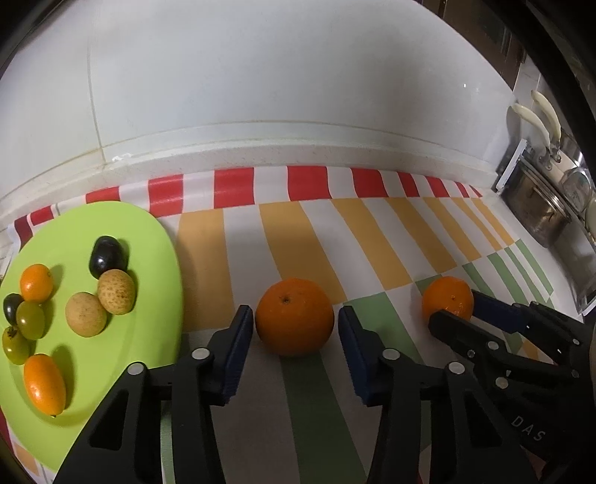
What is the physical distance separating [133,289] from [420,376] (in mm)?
150

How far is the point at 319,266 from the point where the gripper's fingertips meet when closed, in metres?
0.044

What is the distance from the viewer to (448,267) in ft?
0.602

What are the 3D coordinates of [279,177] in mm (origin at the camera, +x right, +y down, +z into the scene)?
(-15, -73, 211)

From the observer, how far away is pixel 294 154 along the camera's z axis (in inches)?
8.27

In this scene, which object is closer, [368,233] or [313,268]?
[313,268]

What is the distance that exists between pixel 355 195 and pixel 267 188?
0.095 meters

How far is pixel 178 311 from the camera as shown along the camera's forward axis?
0.341ft

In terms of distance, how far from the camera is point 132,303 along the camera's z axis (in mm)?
108

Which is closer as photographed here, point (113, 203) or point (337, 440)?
point (337, 440)

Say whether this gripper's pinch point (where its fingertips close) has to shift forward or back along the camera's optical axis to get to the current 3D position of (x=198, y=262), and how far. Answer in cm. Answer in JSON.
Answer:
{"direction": "forward", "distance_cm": 2.0}

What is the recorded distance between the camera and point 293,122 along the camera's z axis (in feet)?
0.651

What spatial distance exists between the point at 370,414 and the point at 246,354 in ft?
0.254

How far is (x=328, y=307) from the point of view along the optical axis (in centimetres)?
11.0

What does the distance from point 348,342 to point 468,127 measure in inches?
15.50

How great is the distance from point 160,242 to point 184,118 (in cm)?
11.5

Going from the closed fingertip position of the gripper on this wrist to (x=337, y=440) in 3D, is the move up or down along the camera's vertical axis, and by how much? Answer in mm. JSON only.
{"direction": "down", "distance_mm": 63}

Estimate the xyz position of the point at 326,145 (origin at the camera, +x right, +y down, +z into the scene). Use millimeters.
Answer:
(31, -110, 213)

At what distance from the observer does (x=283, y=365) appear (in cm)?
11.5

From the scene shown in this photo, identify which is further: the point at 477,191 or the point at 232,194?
the point at 477,191

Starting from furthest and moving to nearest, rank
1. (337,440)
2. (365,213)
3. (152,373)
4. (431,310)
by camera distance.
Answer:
(365,213), (431,310), (337,440), (152,373)

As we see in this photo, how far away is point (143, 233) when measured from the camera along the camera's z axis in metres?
0.136

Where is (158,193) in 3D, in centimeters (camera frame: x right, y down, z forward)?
(-12.3, -5.3, 17.5)

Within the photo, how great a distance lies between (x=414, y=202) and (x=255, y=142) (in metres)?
0.194

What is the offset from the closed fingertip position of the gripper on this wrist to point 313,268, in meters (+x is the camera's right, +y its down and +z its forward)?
(0.013, -0.024, 0.031)

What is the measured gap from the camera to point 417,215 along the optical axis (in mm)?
231

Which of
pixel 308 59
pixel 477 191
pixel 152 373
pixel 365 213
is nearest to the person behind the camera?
pixel 152 373
